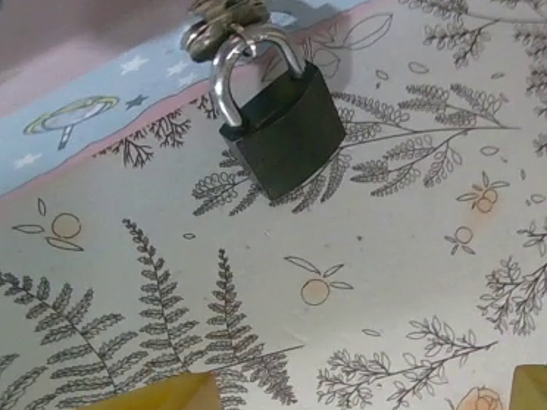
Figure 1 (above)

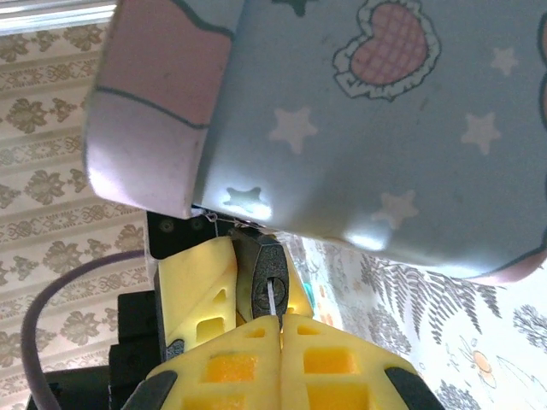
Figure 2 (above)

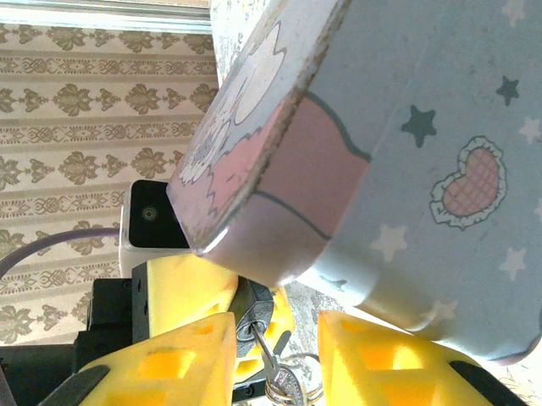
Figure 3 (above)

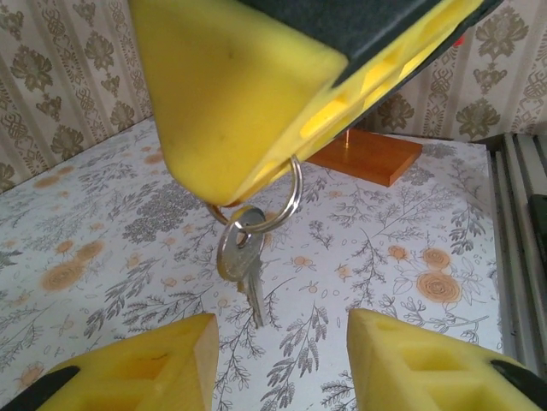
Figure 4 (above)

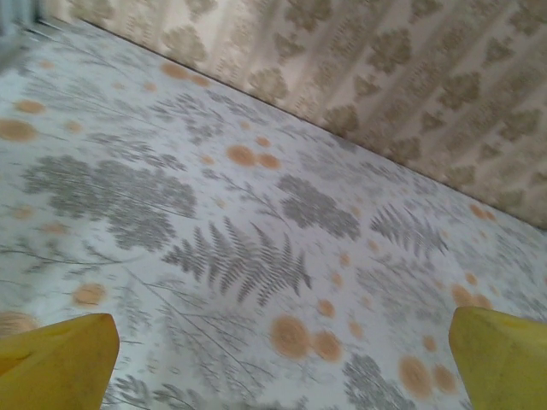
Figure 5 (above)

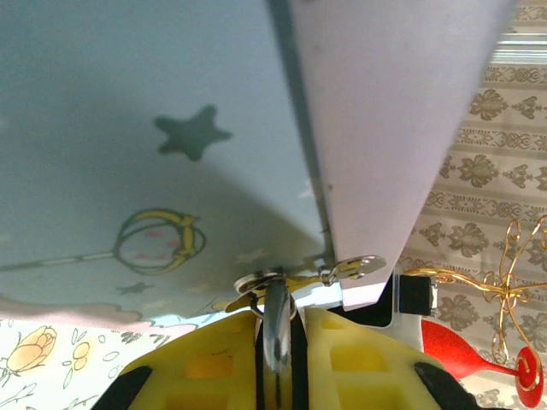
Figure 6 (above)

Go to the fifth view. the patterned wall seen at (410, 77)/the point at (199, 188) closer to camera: the point at (199, 188)
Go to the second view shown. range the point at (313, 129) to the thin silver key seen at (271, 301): 6.5 centimeters
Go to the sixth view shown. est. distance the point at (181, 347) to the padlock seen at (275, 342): 2.5 centimeters
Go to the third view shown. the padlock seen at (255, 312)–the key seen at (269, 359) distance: 3.2 centimeters
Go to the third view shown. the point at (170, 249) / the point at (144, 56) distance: 67.1 centimeters
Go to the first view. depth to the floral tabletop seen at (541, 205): 18.6 centimeters
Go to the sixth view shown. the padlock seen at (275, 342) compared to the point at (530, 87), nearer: the padlock seen at (275, 342)
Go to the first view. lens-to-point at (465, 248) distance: 18.1 centimeters
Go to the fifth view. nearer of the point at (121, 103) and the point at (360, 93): the point at (121, 103)
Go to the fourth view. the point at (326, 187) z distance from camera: 48.0 centimeters
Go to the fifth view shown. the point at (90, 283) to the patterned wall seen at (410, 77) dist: 52.0 centimeters
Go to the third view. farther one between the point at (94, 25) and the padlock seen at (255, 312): the point at (94, 25)
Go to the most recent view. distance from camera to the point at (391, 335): 18.2 centimeters
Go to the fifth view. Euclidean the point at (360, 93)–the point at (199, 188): 32.9 centimeters
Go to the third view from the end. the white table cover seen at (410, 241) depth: 37.5 centimeters
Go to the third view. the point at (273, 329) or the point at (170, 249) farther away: the point at (170, 249)
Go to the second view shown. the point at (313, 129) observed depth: 6.2 centimeters
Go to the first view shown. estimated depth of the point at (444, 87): 18.8 centimeters
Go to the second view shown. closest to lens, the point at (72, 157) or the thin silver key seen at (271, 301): the thin silver key seen at (271, 301)
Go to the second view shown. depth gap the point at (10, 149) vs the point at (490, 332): 47.8 centimeters
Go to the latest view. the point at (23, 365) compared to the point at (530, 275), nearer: the point at (23, 365)
